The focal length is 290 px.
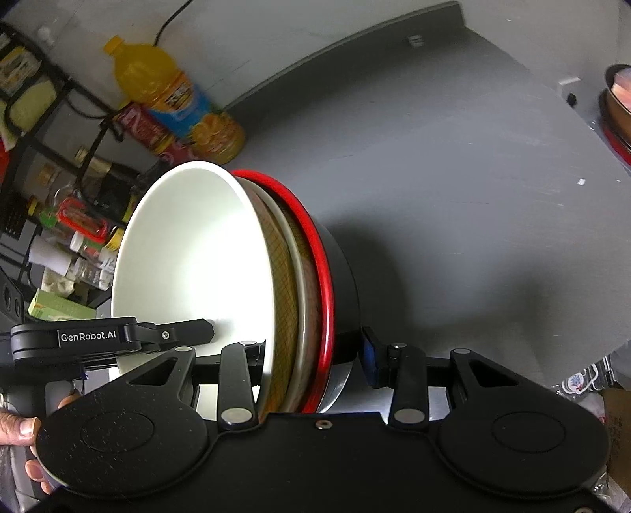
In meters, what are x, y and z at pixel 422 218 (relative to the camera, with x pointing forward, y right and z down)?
(0.266, 0.093, -0.040)

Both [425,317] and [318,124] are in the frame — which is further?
[318,124]

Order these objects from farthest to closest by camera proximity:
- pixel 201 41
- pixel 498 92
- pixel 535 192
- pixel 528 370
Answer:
pixel 201 41
pixel 498 92
pixel 535 192
pixel 528 370

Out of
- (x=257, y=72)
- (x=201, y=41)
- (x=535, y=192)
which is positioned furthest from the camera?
(x=257, y=72)

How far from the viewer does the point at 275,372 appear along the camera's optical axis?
0.318ft

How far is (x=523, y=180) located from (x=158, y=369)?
0.31 meters

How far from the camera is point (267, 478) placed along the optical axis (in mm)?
40

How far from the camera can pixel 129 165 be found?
18.32 inches

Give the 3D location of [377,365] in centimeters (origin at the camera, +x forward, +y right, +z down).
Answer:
(9.9, 1.9, 3.7)

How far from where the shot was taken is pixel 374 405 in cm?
22.6

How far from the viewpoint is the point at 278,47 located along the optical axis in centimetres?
36.0

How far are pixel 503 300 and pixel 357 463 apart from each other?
21.6 centimetres

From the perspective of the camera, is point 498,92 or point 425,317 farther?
point 498,92

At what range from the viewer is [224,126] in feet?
1.32

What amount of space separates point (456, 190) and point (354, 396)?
0.698 feet

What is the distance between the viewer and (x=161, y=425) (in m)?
0.05

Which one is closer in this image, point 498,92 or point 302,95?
point 498,92

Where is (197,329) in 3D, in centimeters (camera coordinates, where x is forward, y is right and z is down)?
(19.0, -8.9, 4.8)

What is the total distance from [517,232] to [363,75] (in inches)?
12.74

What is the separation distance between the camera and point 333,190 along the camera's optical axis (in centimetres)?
32.7

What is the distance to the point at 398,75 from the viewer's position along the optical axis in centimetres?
34.9

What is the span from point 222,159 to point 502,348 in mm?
454

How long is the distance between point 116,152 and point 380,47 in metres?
0.50
